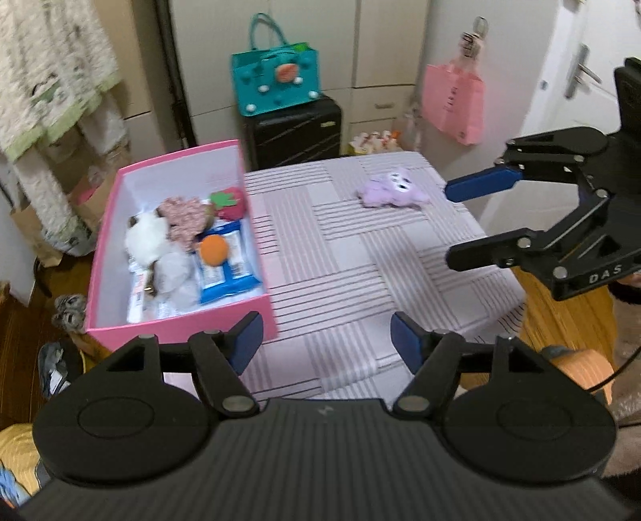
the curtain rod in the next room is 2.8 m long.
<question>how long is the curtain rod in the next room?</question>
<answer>2.8 m</answer>
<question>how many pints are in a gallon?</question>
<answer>8 pints</answer>
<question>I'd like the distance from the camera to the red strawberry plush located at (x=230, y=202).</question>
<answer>45 centimetres.</answer>
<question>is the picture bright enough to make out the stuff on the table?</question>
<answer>yes, it's well lit and the things on the table are easy to see.</answer>
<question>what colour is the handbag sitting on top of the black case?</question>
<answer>it's teal.</answer>
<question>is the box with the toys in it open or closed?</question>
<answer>it's open, you can see right into it.</answer>
